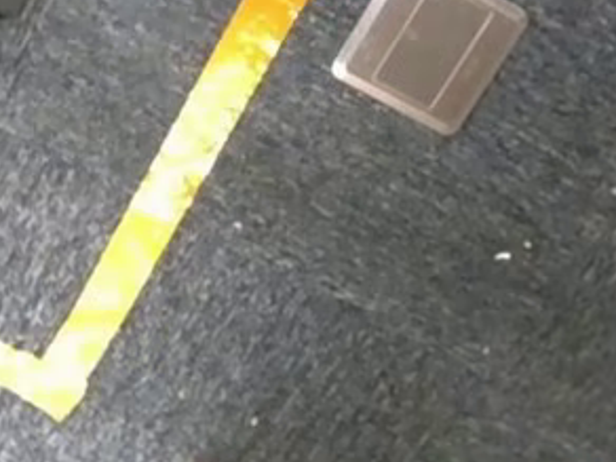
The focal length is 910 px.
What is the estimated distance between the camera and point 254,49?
0.898 m

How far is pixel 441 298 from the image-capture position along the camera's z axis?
1.049 meters

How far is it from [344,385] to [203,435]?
0.199 metres

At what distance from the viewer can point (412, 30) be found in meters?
0.869

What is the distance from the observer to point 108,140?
95.8 cm

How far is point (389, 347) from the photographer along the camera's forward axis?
1087 mm

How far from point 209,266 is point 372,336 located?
0.680 feet

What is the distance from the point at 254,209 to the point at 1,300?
1.097 ft

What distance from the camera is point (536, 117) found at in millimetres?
924

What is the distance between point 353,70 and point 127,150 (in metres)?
0.261

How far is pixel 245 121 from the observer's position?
927 mm

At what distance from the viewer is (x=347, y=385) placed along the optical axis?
1120 mm

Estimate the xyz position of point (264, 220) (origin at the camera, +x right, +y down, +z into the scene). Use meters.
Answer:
(-0.048, -0.013, 0.991)

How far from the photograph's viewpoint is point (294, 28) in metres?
0.874

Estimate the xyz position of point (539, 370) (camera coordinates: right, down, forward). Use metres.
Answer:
(0.270, 0.161, 1.112)

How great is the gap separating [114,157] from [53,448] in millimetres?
447

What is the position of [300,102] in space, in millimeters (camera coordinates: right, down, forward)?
(-9, -131, 916)

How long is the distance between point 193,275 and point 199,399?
0.627 ft
